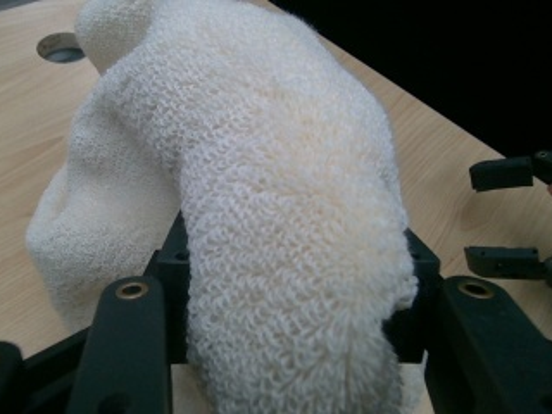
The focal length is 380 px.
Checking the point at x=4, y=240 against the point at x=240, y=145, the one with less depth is the point at x=240, y=145.
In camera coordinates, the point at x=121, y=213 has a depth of 119 millimetres.
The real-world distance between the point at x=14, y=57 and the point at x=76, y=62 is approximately 54 millimetres.
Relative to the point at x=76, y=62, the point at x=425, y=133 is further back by 51 millimetres.
